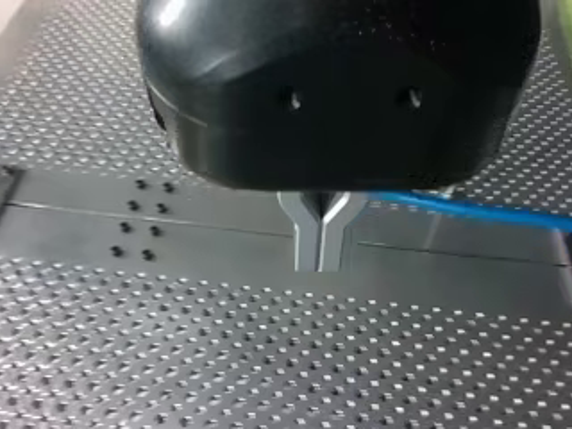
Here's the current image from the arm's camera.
Query: i need the depth for the spot at pixel x=235, y=208
Answer in a sentence.
Result: The spot at pixel x=235, y=208 sits about 22.6 in away.
Query: What's the z-distance of the spot at pixel x=126, y=358 from the camera? Tell me briefly.
Result: Depth: 18.1 in.
Query: Which of these is closer to the viewer: the spot at pixel x=506, y=202 or the spot at pixel x=261, y=351? Tell me briefly.
Result: The spot at pixel x=261, y=351, by the look of it.
Query: Any idea how far the spot at pixel x=433, y=270 is from the spot at pixel x=95, y=290? Answer in a sentence.
Result: I'd say 12.8 in.
Query: What depth would a depth sensor at the camera report for the spot at pixel x=95, y=290? Answer in a sentence.
Result: It's 19.7 in away.
Query: I'd like the distance from the camera to the spot at pixel x=11, y=297. Tell me briefly.
Result: 19.3 in, roughly.
Query: How much distance separates the camera from the spot at pixel x=433, y=270? Answer in a sentence.
Result: It's 21.2 in away.
Query: how far away is the spot at pixel x=235, y=208 from the spot at pixel x=11, y=297
Tell me briefly.
Result: 9.0 in
